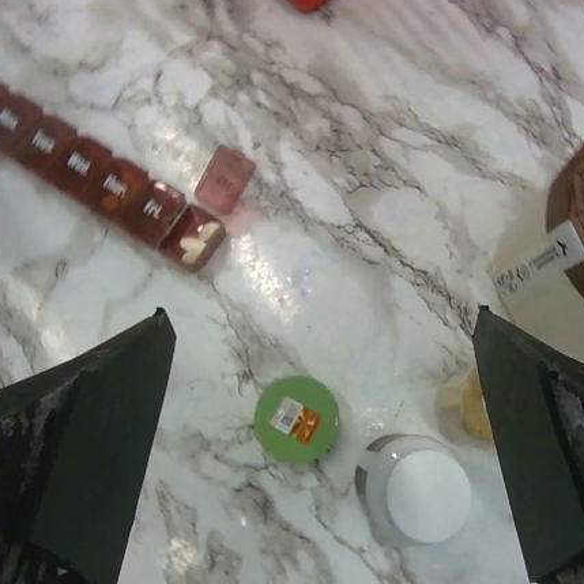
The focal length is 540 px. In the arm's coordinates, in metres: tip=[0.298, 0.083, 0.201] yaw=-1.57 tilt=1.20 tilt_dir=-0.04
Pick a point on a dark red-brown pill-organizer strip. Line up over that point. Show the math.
Dark red-brown pill-organizer strip: at (74, 162)
Spot straight below the gripper: (305, 388)
Offset right in the image ≈ -0.148 m
Offset up in the image ≈ 0.139 m
Image right, in the arm's axes = (cos(yaw), sin(yaw)) = (cos(-1.57), sin(-1.57)) = (0.001, -1.000)
Image up, in the arm's axes = (-sin(yaw), cos(yaw)) = (1.000, 0.001)
Move = offset right × image right + offset up × image up = -0.148 × (0.001, -1.000) + 0.139 × (1.000, 0.001) = (0.139, 0.148) m
Target = tip + move = (0.298, 0.083) + (0.139, 0.148) = (0.437, 0.231) m
Length of the move = √(0.139² + 0.148²) = 0.203 m
Lined up before the move (within 0.02 m)? 0.203 ≥ 0.02, so no
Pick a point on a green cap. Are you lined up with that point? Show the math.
Green cap: at (298, 410)
Spot straight below the gripper: (305, 388)
Offset right in the image ≈ -0.003 m
Offset up in the image ≈ -0.012 m
Image right, in the arm's axes = (cos(yaw), sin(yaw)) = (cos(-1.57), sin(-1.57)) = (0.001, -1.000)
Image up, in the arm's axes = (-sin(yaw), cos(yaw)) = (1.000, 0.001)
Move = offset right × image right + offset up × image up = -0.003 × (0.001, -1.000) + (-0.012) × (1.000, 0.001) = (-0.012, 0.003) m
Target = tip + move = (0.298, 0.083) + (-0.012, 0.003) = (0.286, 0.086) m
Length of the move = √((-0.012)² + 0.003²) = 0.012 m
Lined up (within 0.02 m)? 0.012 < 0.02, so yes
